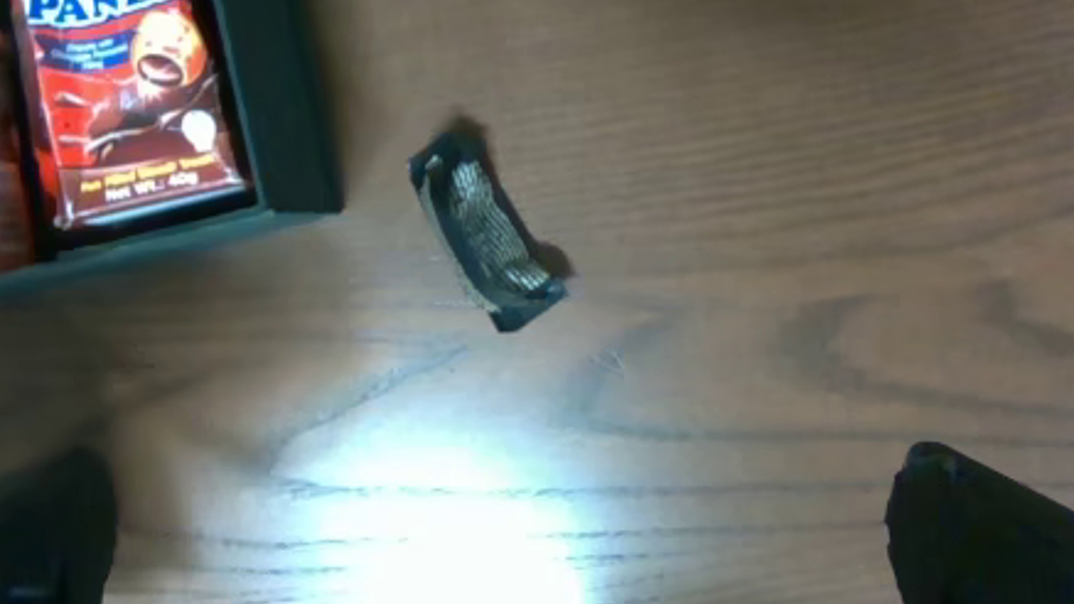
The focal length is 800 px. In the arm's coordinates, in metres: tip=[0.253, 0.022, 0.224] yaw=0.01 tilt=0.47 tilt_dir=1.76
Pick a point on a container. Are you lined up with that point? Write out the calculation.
Container: pixel (291, 50)
Where the gripper would land: (555, 323)
Error right in the picture ≈ -0.105 m
Error up in the picture ≈ 0.111 m
Picture right, in the arm's axes = (cos(yaw), sin(yaw)) = (cos(0.01), sin(0.01)) = (1.000, 0.010)
Picture up, in the arm's axes = (-sin(yaw), cos(yaw)) = (-0.010, 1.000)
Move = error right × picture right + error up × picture up = -0.105 × (1.000, 0.010) + 0.111 × (-0.010, 1.000) = (-0.106, 0.110) m
Goal = tip + move = (0.253, 0.022) + (-0.106, 0.110) = (0.147, 0.132) m
Distance to move = √((-0.106)² + 0.110²) = 0.153 m
Lined up (within 0.02 m)? 0.153 ≥ 0.02, so no
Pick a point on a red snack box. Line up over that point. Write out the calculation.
Red snack box: pixel (106, 15)
Where the gripper would land: (555, 323)
Error right in the picture ≈ -0.141 m
Error up in the picture ≈ 0.106 m
Picture right, in the arm's axes = (cos(yaw), sin(yaw)) = (cos(0.01), sin(0.01)) = (1.000, 0.010)
Picture up, in the arm's axes = (-sin(yaw), cos(yaw)) = (-0.010, 1.000)
Move = error right × picture right + error up × picture up = -0.141 × (1.000, 0.010) + 0.106 × (-0.010, 1.000) = (-0.142, 0.105) m
Goal = tip + move = (0.253, 0.022) + (-0.142, 0.105) = (0.111, 0.127) m
Distance to move = √((-0.142)² + 0.105²) = 0.177 m
Lined up to begin with (within 0.02 m)? 0.177 ≥ 0.02, so no
